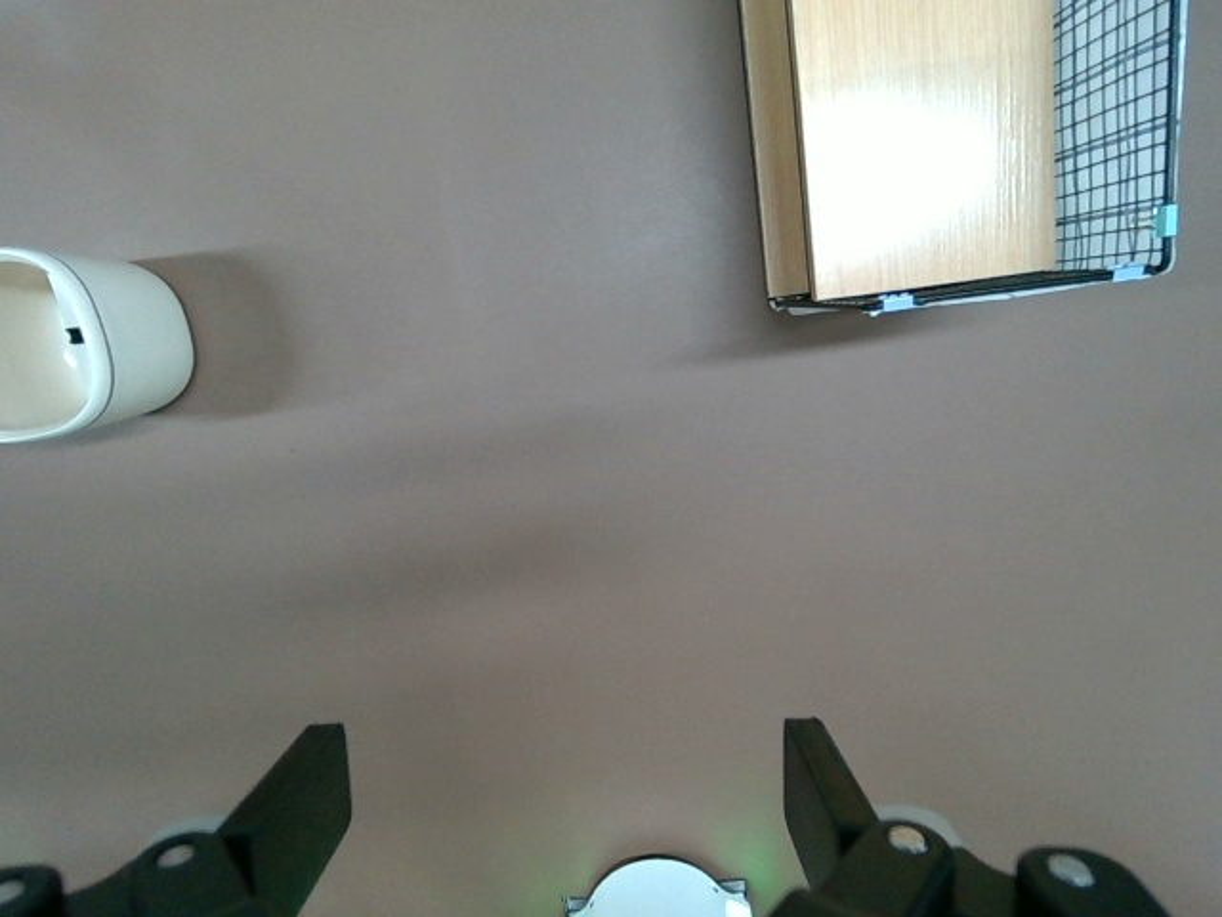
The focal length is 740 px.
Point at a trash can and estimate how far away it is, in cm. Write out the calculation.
Position in the image: (96, 335)
Edge pixels: (97, 260), (97, 425)
Span in pixels = 425 − 260 = 165 px
True span ≈ 12.1 cm
Depth = focal length × true span / span in pixels = 740 × 12.1 / 165 = 54.3 cm
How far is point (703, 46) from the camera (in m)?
0.58
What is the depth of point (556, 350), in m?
0.63
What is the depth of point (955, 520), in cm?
66.3
